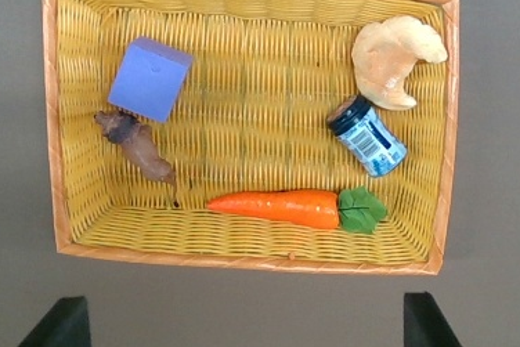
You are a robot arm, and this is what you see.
Prompt: Suppose the image is mirrored so that its top and bottom trade places. Is the purple block at [150, 78] then on the right or left side?
Response: left

Prompt: Would a photo of the yellow basket at [270, 42] taken from the same distance as one of the purple block at [150, 78] show it smaller?
Response: no

Prompt: If the purple block at [150, 78] and the yellow basket at [270, 42] were each laid flat in a case, which would need the shorter case, the purple block at [150, 78] or the yellow basket at [270, 42]?
Response: the purple block

Prompt: Suppose a light puff of air blows the carrot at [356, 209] slightly toward the camera's right. Do the carrot and the purple block at [150, 78] end up further apart or closer together?
Response: further apart

Prompt: Reading the photo as a north-up map, which of the carrot or the purple block at [150, 78] would you reach first when walking in from its southern edge?
Response: the carrot

